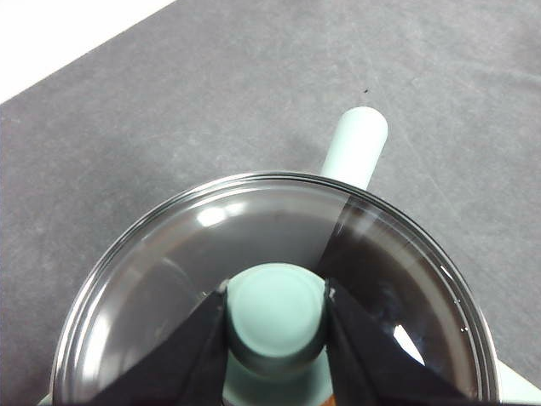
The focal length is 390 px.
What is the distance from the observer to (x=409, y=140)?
1.253ft

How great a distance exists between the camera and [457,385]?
140mm

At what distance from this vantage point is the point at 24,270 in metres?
0.32

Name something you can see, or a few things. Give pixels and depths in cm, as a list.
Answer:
- lid [168, 288]: 16.2 cm

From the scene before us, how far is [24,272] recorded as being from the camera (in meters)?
0.32

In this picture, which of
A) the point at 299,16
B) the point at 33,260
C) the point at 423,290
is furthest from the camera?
the point at 299,16

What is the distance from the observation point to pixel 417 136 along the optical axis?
1.259ft

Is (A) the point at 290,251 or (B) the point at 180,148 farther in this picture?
(B) the point at 180,148

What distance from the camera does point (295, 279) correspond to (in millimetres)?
111

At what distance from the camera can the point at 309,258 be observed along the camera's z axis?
6.54 inches

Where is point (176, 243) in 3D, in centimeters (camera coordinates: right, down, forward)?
(-4.0, 1.7, 16.8)

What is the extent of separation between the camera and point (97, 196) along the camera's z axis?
1.166 feet

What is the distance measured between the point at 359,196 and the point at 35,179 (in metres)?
0.33

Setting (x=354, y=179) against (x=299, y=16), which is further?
(x=299, y=16)

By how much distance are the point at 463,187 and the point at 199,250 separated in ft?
0.91

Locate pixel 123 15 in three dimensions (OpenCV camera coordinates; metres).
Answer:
(-0.177, -0.228, 0.474)

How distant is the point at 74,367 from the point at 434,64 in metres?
0.45
